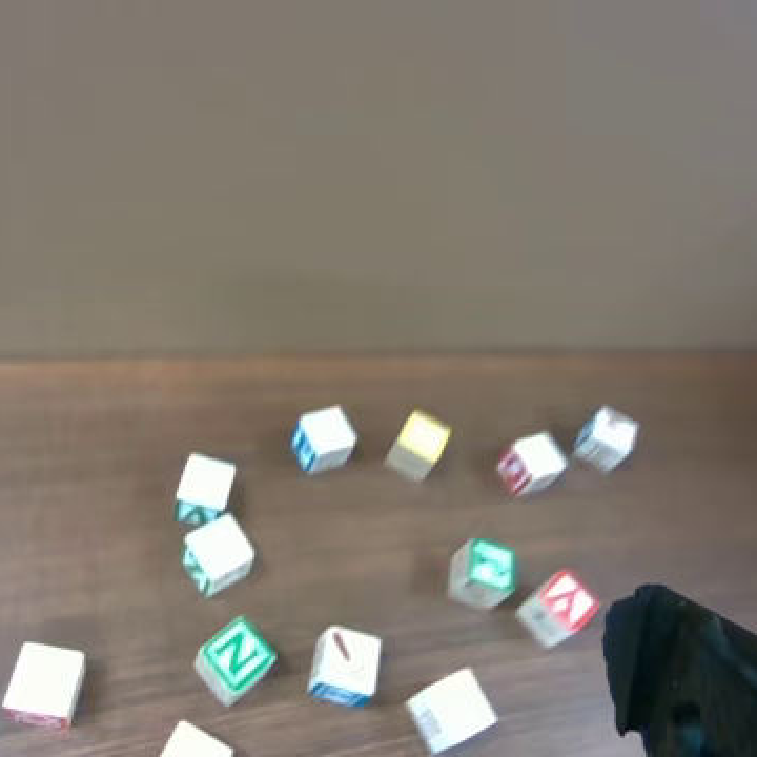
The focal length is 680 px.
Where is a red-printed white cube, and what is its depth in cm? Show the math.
Pixel: (560, 608)
Edges: (534, 634), (583, 585)
Apparent span = √((583 - 534)² + (634 - 585)²) = 69 px
True span ≈ 4.3 cm
Distance = focal length × true span / apparent span = 680 × 4.3 / 69 = 42.4 cm
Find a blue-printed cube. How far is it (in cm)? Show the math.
Pixel: (322, 438)
Edges: (292, 449), (352, 429)
Apparent span = √((352 - 292)² + (449 - 429)²) = 63 px
True span ≈ 4.2 cm
Distance = focal length × true span / apparent span = 680 × 4.2 / 63 = 45.3 cm
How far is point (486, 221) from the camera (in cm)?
45.1
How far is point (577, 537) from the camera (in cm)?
47.7
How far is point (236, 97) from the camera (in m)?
0.345
